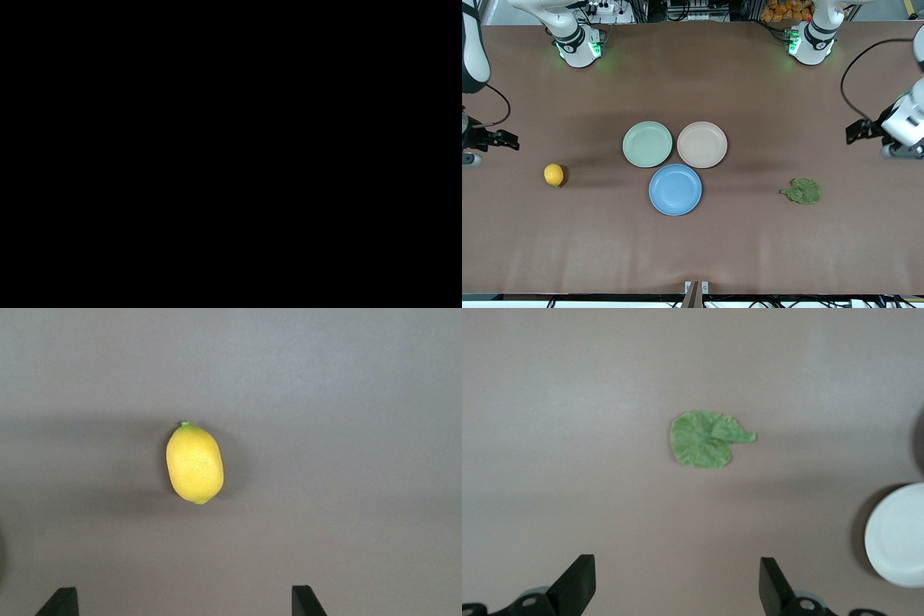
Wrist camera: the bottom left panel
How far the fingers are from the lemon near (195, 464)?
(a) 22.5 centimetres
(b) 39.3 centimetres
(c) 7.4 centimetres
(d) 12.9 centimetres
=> (a) 22.5 centimetres
